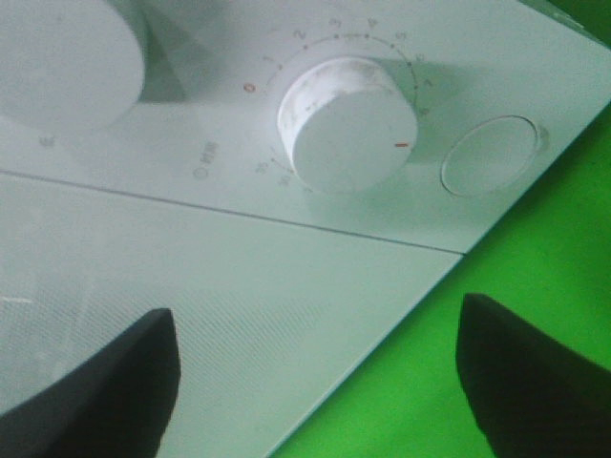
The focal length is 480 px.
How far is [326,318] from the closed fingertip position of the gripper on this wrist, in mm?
102

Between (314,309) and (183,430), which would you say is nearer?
(314,309)

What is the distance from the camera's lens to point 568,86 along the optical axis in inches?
5.93

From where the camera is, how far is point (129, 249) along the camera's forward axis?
169 mm

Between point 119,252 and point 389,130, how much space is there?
4.09 inches

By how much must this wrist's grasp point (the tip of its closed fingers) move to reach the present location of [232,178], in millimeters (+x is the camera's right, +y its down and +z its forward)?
(-24, -42, 32)

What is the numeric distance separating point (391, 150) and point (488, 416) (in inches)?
2.77

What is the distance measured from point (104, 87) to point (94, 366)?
0.060m

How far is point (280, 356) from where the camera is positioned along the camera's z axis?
237 mm

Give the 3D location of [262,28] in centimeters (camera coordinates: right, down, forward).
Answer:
(-1.1, -4.6, 12.0)

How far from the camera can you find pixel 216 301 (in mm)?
199

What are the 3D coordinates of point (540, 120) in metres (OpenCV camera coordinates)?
(0.077, -0.030, 0.158)

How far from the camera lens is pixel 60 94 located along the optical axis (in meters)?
0.107

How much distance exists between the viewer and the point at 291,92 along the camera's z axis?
12.9 cm

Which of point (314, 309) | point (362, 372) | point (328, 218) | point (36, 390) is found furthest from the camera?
point (362, 372)

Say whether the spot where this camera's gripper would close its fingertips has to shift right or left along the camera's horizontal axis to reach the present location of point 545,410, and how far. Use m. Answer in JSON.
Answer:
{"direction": "right", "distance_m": 0.038}

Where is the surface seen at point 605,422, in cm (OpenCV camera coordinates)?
(4.5, 3.2, 7.3)

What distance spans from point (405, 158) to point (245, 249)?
0.072 m

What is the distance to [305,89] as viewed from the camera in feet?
0.412

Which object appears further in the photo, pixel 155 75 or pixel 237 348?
pixel 237 348

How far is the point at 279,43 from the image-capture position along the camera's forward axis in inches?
4.86

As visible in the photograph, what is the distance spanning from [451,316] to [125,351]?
0.073 metres

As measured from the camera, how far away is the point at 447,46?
133 mm

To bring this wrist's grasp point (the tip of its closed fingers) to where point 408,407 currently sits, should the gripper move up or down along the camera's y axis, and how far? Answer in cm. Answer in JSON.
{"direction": "down", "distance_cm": 6.3}

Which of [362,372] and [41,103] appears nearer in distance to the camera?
[41,103]

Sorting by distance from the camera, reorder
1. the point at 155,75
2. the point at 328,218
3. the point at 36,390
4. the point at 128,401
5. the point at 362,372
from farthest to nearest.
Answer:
the point at 362,372, the point at 328,218, the point at 155,75, the point at 128,401, the point at 36,390

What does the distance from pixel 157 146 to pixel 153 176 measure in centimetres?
1.2
